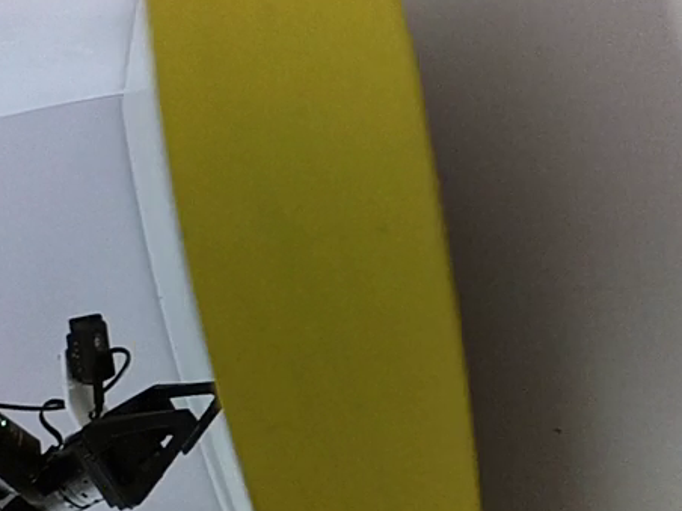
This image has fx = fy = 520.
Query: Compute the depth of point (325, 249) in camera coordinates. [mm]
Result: 65 millimeters from the camera.
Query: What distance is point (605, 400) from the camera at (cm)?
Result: 9.3 centimeters.
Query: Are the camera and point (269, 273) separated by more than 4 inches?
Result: Nope
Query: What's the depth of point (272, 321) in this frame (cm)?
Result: It's 6.5 centimeters away.
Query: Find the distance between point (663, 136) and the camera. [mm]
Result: It's 73 millimeters away.
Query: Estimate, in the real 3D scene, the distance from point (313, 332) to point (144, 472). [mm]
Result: Just about 336 millimeters.
